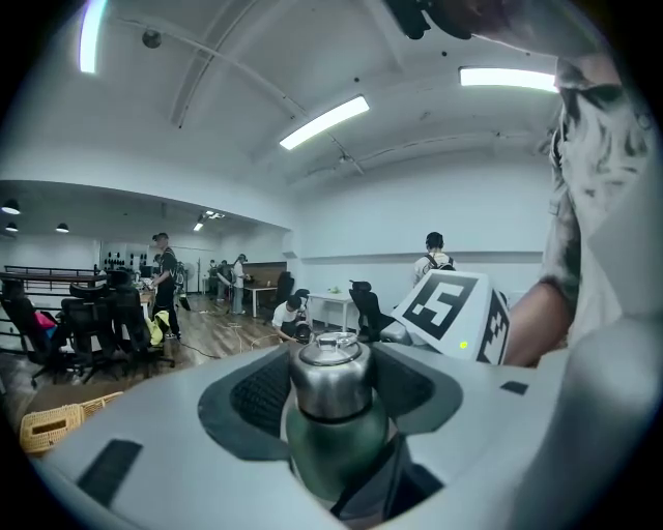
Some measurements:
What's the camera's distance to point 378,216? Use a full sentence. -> The distance between the lens and point 378,216 is 254 centimeters.
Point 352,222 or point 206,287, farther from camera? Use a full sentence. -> Measured from the camera, the farther of point 352,222 and point 206,287 is point 206,287.
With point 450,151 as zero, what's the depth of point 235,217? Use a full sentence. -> The depth offset of point 235,217 relative to point 450,151 is 84 centimeters.
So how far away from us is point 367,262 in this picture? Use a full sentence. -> Measured from the camera, point 367,262 is 273 centimeters away.
